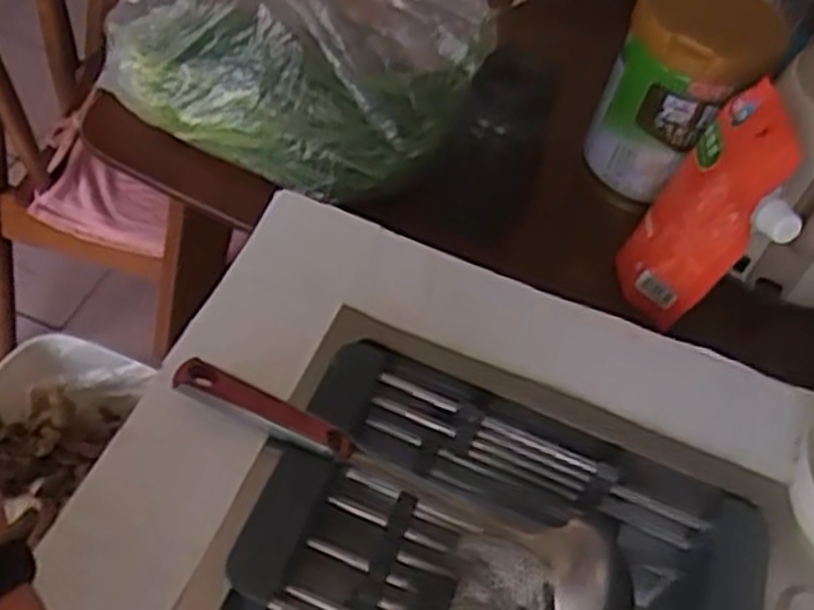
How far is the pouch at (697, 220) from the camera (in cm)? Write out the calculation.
Endpoints: (794, 123), (641, 316)
True span ~ 19.6 cm
Span in pixels = sqrt((794 - 641)**2 + (316 - 123)**2) = 246 px
Focal length ~ 930 px
Depth = focal length * true span / span in pixels = 930 * 19.6 / 246 = 74.1 cm
